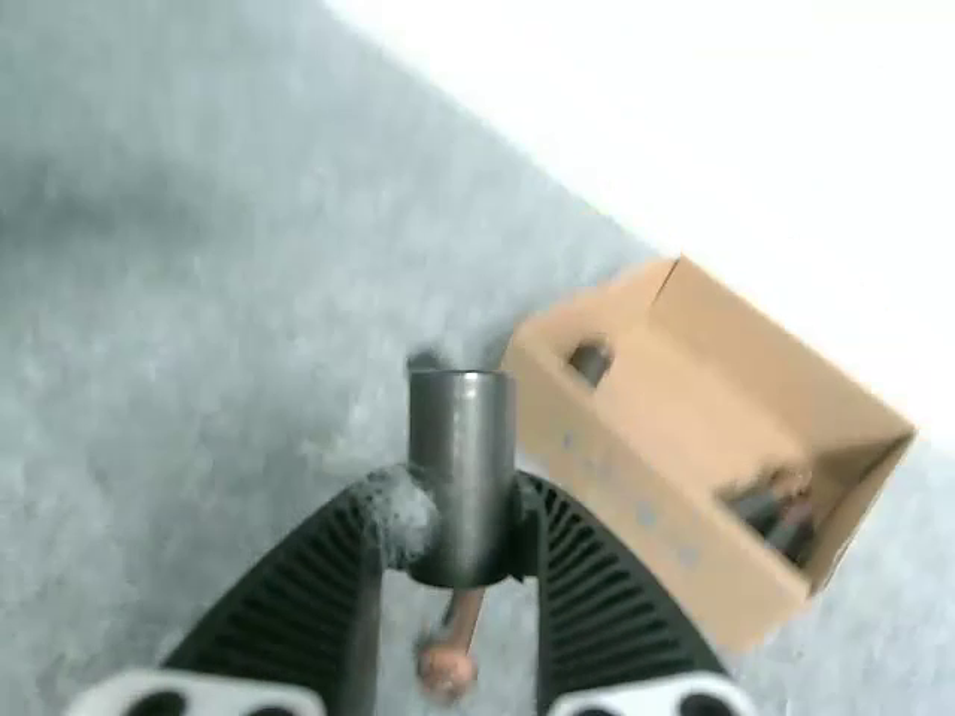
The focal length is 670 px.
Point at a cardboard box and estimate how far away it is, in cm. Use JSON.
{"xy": [711, 396], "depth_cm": 39.3}
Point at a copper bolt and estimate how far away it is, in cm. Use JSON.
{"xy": [445, 664], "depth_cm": 22.8}
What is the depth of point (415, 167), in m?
0.483
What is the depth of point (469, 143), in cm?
53.4
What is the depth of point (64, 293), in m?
0.305
